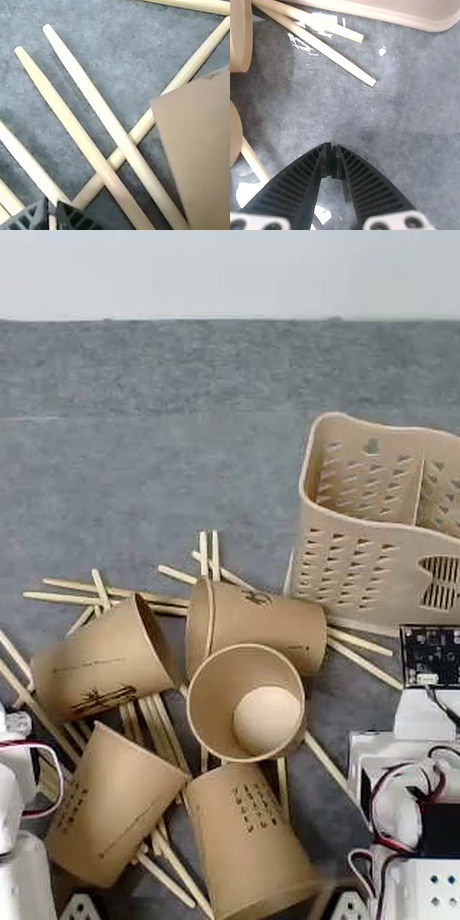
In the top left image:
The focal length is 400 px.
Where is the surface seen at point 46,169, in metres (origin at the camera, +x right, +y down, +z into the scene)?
(-0.025, 0.020, 0.144)

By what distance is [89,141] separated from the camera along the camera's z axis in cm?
14.3

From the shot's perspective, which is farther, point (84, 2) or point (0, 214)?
point (84, 2)

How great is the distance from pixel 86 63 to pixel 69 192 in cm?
5.0

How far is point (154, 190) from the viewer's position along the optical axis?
5.58 inches

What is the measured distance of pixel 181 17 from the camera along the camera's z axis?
6.41 inches

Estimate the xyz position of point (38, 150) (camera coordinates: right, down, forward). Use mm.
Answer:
(-29, 13, 145)

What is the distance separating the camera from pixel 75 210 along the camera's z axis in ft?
0.388

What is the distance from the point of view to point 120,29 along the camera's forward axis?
16.0 cm

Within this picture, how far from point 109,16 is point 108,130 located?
0.047 metres

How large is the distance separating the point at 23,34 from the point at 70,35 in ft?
0.061

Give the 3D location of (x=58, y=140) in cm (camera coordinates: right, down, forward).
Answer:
(-2.1, 1.0, 14.7)

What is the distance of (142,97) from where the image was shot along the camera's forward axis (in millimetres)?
153

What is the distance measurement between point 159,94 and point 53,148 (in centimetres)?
4.5

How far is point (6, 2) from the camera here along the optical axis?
0.160 meters

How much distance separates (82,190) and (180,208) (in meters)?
0.036

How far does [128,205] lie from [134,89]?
44 mm

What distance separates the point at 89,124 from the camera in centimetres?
14.9

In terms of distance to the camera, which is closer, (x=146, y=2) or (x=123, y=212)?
(x=123, y=212)

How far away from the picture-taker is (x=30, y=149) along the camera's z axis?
0.145 meters

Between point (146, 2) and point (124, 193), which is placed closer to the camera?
point (124, 193)
